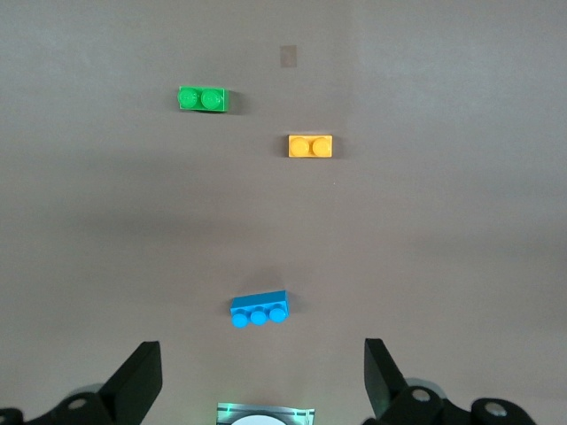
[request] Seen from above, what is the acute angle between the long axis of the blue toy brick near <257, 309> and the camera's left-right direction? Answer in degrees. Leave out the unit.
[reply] 9
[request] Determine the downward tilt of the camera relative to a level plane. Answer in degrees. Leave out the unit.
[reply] 74
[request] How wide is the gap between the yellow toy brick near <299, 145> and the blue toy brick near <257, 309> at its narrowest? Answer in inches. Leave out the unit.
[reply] 9.3
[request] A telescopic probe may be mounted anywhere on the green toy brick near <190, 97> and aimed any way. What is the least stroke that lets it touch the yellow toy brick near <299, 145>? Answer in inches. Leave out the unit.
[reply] 3.7
